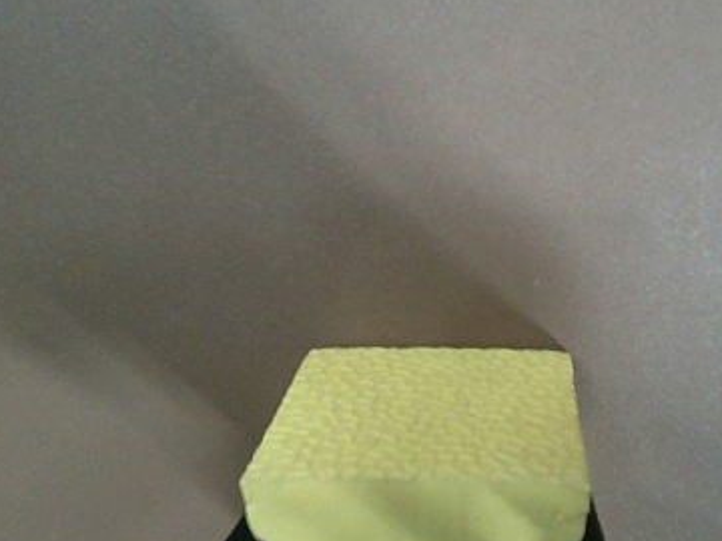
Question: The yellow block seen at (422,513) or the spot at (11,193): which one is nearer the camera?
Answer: The yellow block seen at (422,513) is closer.

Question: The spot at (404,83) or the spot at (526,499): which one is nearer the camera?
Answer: The spot at (526,499) is closer.

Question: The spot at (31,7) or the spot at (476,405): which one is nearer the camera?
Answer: The spot at (476,405) is closer.

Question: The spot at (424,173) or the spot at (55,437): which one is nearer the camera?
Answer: The spot at (424,173) is closer.

